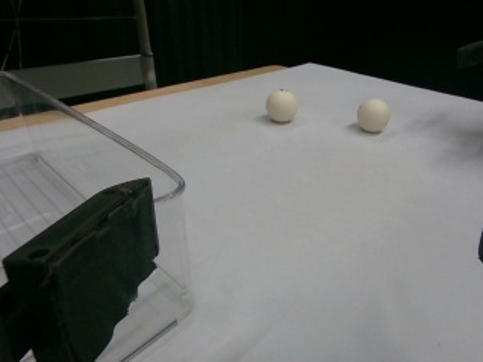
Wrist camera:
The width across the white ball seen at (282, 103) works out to 37 mm.
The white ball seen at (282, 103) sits 401 mm from the camera.
